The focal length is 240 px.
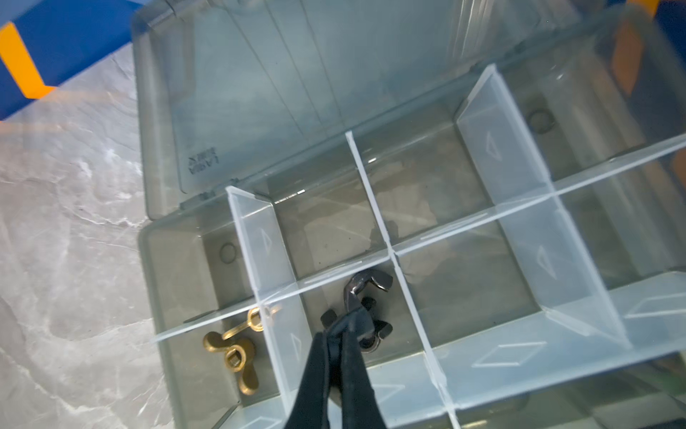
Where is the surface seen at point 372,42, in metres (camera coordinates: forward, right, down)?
(0.188, 0.029, -0.121)

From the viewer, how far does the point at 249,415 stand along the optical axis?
0.16 metres

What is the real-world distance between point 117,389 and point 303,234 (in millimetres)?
205

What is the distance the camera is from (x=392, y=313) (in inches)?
6.48

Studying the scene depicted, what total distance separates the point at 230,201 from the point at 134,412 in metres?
0.20

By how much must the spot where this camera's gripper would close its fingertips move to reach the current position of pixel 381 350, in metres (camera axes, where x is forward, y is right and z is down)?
(0.069, 0.032, 0.040)

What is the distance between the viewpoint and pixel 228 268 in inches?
7.56

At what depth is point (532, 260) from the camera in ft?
0.45

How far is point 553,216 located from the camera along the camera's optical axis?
107 mm

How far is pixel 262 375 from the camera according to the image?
0.18 metres

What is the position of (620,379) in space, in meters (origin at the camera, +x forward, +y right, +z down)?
(0.138, 0.164, 0.092)

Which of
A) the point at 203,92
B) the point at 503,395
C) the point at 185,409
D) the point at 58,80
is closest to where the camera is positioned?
the point at 503,395

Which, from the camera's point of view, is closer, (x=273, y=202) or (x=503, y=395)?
(x=503, y=395)

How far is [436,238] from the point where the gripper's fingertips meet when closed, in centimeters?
6.3

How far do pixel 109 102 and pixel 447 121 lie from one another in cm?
31.4

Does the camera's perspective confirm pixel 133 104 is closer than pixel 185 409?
No

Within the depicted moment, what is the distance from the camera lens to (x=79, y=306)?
22.0 cm

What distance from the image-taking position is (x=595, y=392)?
14.0 cm

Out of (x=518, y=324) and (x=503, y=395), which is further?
(x=518, y=324)

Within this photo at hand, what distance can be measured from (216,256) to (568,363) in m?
0.22

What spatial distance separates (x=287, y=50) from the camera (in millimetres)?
201

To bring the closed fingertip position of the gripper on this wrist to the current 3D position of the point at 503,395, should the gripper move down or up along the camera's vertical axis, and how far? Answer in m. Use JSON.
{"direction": "down", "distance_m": 0.022}

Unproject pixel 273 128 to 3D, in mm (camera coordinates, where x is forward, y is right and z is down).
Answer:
(197, -51, -61)

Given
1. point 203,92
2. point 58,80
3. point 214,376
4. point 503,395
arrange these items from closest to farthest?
point 503,395 → point 214,376 → point 203,92 → point 58,80

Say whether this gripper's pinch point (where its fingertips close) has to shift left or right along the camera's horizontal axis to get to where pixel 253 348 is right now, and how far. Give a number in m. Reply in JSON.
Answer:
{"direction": "left", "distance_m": 0.059}

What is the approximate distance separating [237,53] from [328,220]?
16.1 centimetres

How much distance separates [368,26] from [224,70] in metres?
0.13
